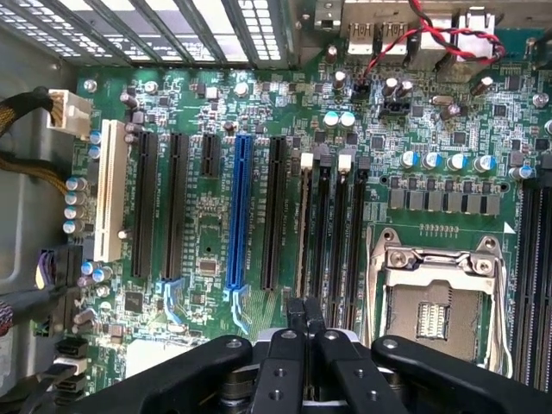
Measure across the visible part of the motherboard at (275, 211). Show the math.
Real span ≈ 28.1 cm
Edges: (68, 218), (545, 204)
Span in the image = sqrt((545 - 68)^2 + (218 - 204)^2) = 477 px
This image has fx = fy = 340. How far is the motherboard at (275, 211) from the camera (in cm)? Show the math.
Depth = focal length * real span / span in the image = 340 * 28.1 / 477 = 20.0 cm
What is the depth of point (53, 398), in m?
0.214
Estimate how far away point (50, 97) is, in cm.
18.0
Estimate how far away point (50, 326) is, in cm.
19.6
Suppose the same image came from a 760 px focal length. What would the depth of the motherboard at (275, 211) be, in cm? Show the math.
Depth = focal length * real span / span in the image = 760 * 28.1 / 477 = 44.8 cm
